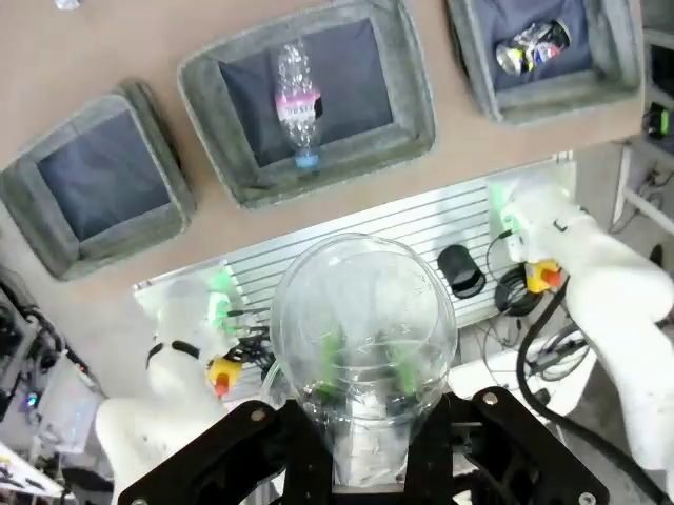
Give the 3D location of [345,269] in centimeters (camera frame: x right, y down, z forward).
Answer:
(0.2, 0.3, 9.9)

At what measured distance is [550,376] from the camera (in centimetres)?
103.3

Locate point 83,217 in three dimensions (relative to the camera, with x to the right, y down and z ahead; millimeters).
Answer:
(-424, -68, 532)

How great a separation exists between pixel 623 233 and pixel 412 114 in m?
2.081

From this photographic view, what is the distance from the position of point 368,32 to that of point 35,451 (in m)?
2.320

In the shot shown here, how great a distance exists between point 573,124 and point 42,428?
261.8 cm

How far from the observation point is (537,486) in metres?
0.075

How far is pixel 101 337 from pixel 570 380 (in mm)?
2275

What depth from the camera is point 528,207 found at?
2.396ft

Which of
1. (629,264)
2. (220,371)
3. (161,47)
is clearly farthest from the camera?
(220,371)

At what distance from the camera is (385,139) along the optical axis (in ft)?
1.747

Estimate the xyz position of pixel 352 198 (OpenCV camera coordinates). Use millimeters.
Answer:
(19, -93, 589)

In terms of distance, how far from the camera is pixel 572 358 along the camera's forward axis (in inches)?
39.52

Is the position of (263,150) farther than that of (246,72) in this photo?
Yes

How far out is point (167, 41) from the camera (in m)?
0.416

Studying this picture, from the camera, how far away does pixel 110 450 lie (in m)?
0.483

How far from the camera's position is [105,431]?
1.629 feet

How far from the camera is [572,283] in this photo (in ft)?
1.772

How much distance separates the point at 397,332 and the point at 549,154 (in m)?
0.635

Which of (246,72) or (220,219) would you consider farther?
(220,219)

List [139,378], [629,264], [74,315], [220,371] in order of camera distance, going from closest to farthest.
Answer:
[629,264]
[220,371]
[74,315]
[139,378]

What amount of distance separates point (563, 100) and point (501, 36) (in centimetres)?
14.0

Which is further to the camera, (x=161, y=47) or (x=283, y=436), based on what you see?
(x=161, y=47)
